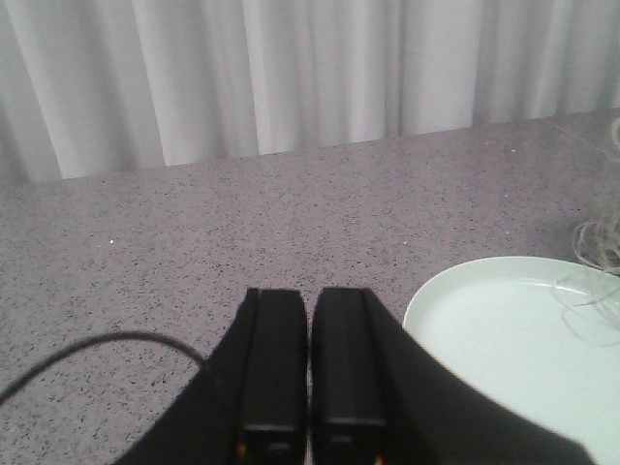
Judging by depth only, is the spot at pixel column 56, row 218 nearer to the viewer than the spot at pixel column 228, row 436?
No.

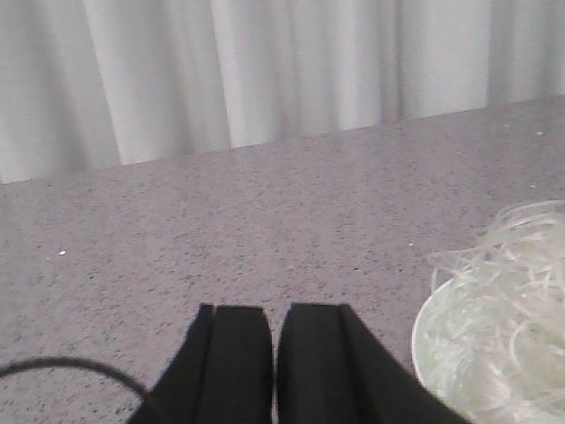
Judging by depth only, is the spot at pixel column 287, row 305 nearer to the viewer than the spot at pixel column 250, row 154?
Yes.

